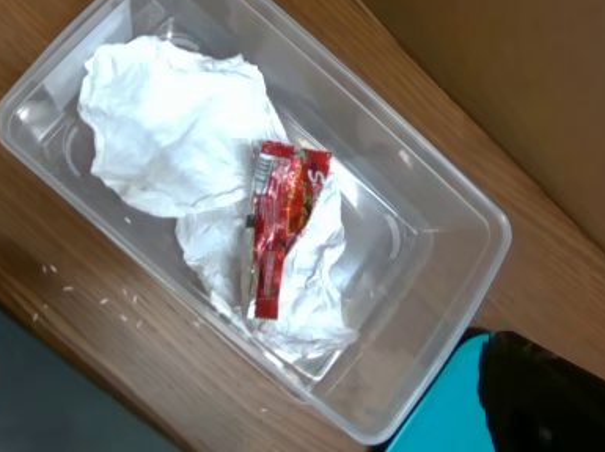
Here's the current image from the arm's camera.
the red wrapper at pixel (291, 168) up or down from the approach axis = down
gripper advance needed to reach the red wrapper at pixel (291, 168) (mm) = 291
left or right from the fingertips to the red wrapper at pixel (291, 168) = right
